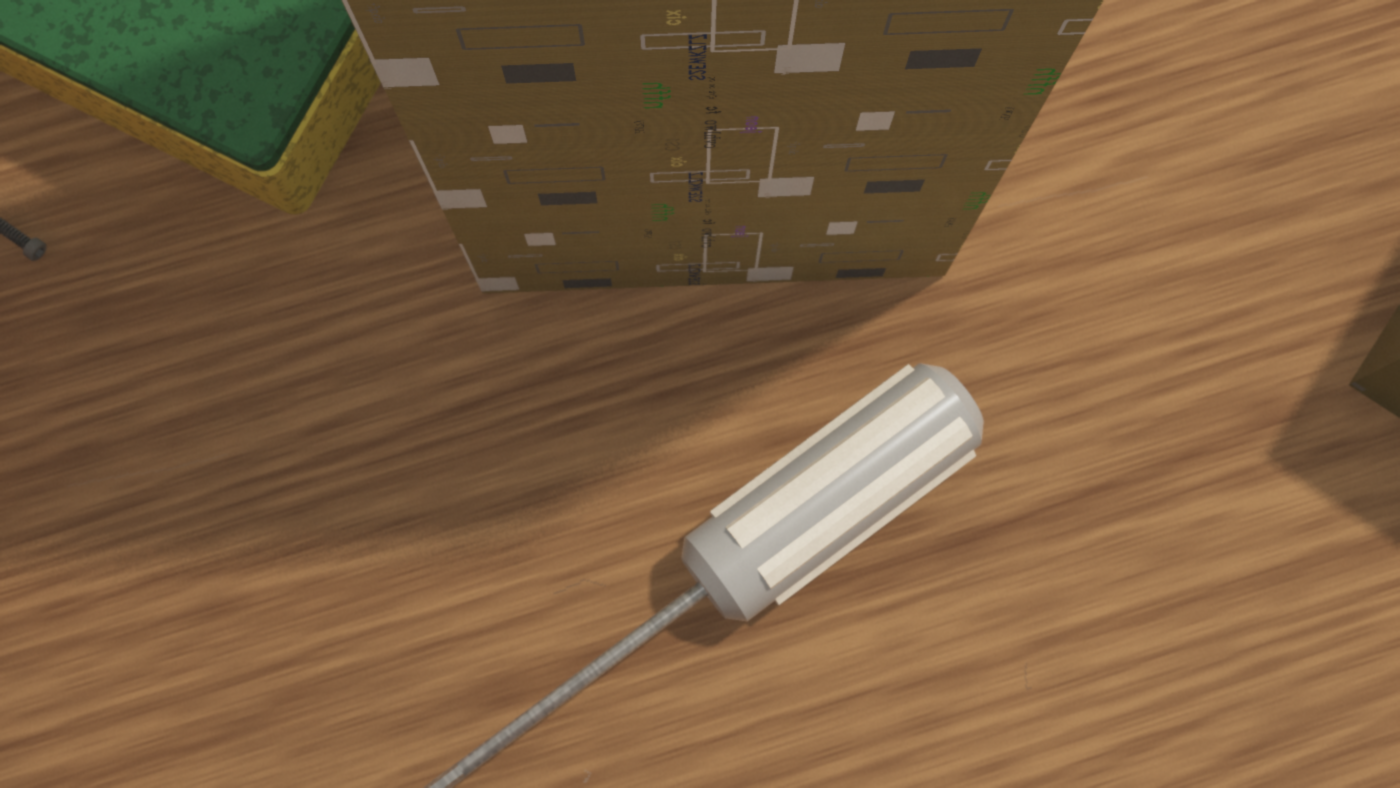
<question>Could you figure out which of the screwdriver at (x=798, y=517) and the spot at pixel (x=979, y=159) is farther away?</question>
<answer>screwdriver at (x=798, y=517)</answer>
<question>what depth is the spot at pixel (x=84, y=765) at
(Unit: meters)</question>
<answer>0.331</answer>
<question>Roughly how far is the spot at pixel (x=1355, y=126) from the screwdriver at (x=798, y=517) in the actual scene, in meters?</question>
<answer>0.153</answer>
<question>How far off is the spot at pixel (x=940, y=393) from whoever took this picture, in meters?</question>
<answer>0.325</answer>
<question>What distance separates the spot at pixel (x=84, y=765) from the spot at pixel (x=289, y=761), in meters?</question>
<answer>0.041</answer>
